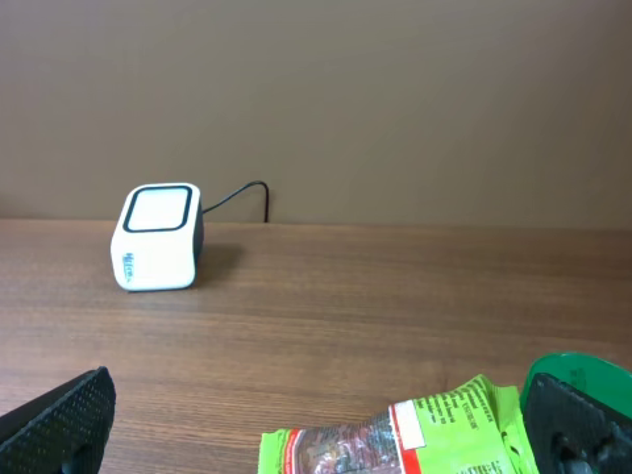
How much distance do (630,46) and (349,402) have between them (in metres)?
0.52

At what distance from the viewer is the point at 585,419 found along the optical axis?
0.241ft

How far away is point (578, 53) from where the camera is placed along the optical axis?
1.663 ft

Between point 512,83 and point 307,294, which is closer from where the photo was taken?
point 307,294

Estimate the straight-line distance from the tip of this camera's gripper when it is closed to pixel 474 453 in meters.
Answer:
0.17

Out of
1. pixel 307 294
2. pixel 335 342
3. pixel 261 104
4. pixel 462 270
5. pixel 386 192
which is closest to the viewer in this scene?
pixel 335 342

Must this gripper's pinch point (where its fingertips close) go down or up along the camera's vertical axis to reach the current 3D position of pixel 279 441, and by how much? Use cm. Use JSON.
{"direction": "down", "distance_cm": 10.4}

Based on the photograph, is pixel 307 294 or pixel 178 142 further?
pixel 178 142

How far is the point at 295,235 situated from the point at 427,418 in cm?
39.0

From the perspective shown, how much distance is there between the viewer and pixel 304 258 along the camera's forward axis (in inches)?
21.33

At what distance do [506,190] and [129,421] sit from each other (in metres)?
0.53

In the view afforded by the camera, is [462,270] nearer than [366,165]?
Yes

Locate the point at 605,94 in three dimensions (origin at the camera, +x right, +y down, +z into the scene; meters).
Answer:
(0.361, -0.178, 0.524)

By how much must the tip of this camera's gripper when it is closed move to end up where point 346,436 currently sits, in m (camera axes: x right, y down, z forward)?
(0.018, 0.086, 0.162)

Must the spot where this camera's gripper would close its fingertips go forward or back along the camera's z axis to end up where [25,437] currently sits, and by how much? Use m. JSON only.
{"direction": "back", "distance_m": 0.027}

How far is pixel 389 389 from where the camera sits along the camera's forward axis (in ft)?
1.12

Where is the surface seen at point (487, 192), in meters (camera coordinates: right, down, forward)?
(0.242, -0.062, 0.597)

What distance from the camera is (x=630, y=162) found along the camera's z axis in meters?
0.56

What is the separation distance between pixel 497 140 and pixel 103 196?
582 millimetres

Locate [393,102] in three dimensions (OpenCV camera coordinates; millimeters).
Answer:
(100, -176, 554)

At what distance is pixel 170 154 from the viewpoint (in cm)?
61.8

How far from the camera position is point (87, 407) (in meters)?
0.08

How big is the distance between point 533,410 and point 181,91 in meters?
0.58

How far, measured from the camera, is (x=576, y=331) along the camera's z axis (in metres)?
0.40

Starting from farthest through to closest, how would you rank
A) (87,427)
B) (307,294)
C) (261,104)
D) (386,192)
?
(386,192), (261,104), (307,294), (87,427)

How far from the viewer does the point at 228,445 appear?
0.30 meters

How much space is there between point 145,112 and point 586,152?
60.0 cm
